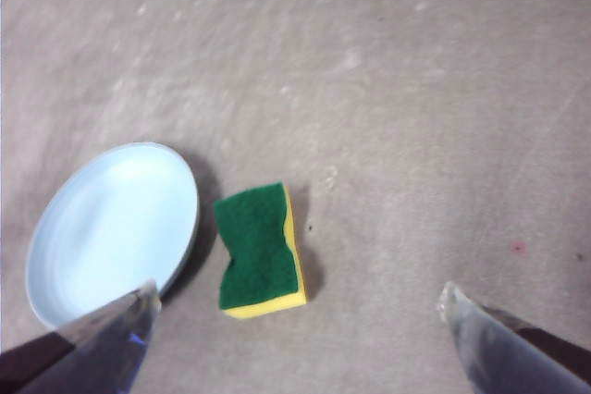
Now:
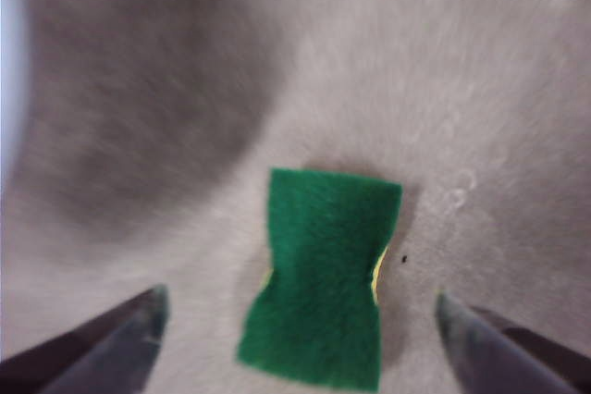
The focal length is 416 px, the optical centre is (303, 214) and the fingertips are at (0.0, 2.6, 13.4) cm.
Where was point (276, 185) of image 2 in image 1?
[217, 211]
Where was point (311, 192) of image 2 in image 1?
[234, 205]
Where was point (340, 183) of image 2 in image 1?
[248, 194]
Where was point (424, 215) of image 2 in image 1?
[315, 200]
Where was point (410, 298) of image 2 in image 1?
[319, 246]
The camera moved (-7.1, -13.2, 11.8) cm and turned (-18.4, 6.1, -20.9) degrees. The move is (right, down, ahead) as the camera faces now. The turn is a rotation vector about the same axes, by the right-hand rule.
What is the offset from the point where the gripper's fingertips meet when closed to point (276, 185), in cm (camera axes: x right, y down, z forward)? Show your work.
Same point in image 1: (217, 211)
Lens distortion: small
Corrected for the turn = (217, 211) rotated by (18.4, -6.1, 20.9) degrees = (196, 30)
Shift in y = 30 - 185 = -155 px
Pixels from centre = 30 - 214 = -184 px
Depth = (focal length × move down - pixels from centre × move ahead) / shift = (416 × (-13.2) - (-184) × 11.8) / (-155) = (-5491.2 - (-2171.2)) / (-155) = -3320 / (-155) = 21.4 cm
Right of the camera = (x - centre x) × depth / focal length = (276 - 303) × 21.4 / 416 = -1.4 cm
Down from the camera = (y - centre y) × depth / focal length = (185 - 214) × 21.4 / 416 = -1.5 cm
From the fingertips = (right, down, depth) - fingertips = (-1.4, -1.5, 21.4) - (0.0, 2.6, 13.4) = (-1.4, -4.1, 8.0) cm
Between the fingers? no
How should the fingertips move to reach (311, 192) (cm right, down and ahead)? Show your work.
Same point in image 1: (234, 205)
Lens distortion: small
Corrected for the turn = (234, 205) rotated by (18.4, -6.1, 20.9) degrees = (216, 31)
Shift in y = 31 - 192 = -161 px
Pixels from centre = 31 - 214 = -183 px
Depth = (focal length × move down - pixels from centre × move ahead) / shift = (416 × (-13.2) - (-183) × 11.8) / (-161) = (-5491.2 - (-2159.4)) / (-161) = -3331.8 / (-161) = 20.7 cm
Right of the camera = (x - centre x) × depth / focal length = (311 - 303) × 20.7 / 416 = 0.4 cm
Down from the camera = (y - centre y) × depth / focal length = (192 - 214) × 20.7 / 416 = -1.1 cm
From the fingertips = (right, down, depth) - fingertips = (0.4, -1.1, 20.7) - (0.0, 2.6, 13.4) = (0.4, -3.7, 7.3) cm
Between the fingers? no
